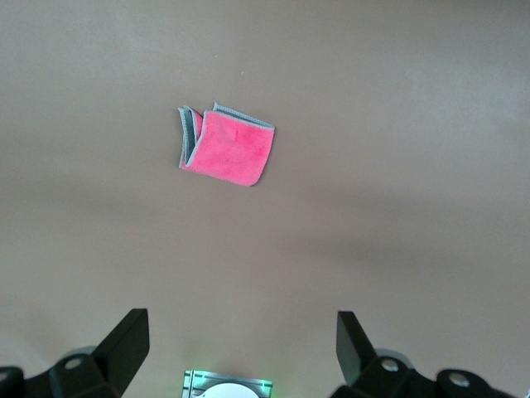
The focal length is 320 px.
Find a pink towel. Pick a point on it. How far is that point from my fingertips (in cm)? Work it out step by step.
Where the fingertips would meet: at (245, 317), depth ≈ 16.4 cm
Pink towel: at (227, 144), depth ≈ 53.9 cm
Ahead = object depth − fingertip depth = 53.9 − 16.4 = 37.5 cm
Right of the fingertips ≈ -5.6 cm
Down from the fingertips ≈ -15.3 cm
Straight-line distance = √(ahead² + right² + down²) = √(37.5² + (-5.6)² + (-15.3)²) = 40.9 cm
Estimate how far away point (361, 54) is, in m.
0.518
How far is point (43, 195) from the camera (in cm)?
58.2
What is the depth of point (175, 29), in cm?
50.9
